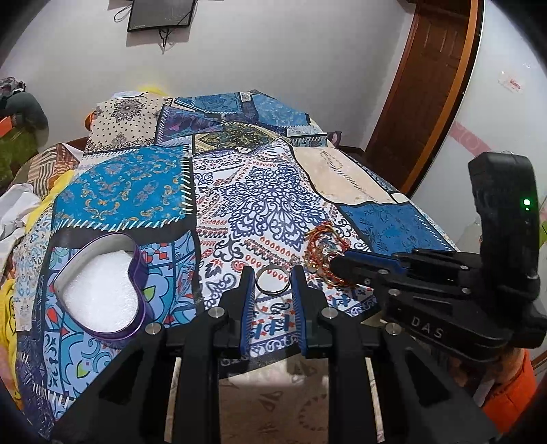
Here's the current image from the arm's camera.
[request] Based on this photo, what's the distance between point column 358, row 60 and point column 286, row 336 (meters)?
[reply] Straight line: 2.075 metres.
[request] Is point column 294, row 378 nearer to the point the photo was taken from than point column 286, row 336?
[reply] yes
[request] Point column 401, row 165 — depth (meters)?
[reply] Close to 1.658 metres.
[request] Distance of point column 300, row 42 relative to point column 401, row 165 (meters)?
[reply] Just about 1.382 metres.
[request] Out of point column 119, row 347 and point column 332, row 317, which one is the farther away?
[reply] Looks like point column 119, row 347.
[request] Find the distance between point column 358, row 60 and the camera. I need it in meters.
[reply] 1.348 metres.
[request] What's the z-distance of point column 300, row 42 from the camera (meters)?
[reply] I'd say 1.125 metres.
